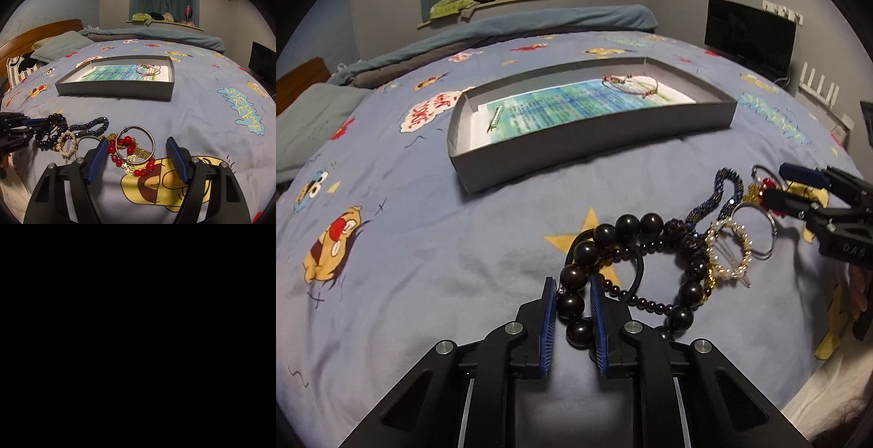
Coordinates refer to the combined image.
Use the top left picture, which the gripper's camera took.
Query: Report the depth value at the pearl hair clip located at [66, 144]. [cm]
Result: 13.2cm
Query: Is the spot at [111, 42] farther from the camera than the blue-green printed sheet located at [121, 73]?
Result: yes
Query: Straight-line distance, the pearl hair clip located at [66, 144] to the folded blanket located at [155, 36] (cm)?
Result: 121.8cm
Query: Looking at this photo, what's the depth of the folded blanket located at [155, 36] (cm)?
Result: 91.8cm
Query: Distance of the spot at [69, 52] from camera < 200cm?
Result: yes
